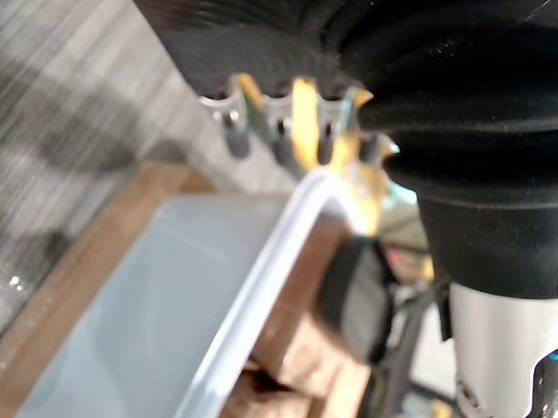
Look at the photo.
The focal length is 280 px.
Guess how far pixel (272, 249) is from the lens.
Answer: Approximately 11.0in.
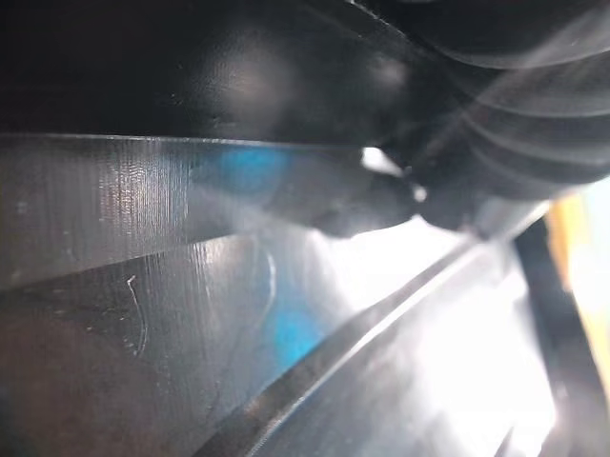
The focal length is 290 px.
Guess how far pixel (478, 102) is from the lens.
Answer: Approximately 2.9in.
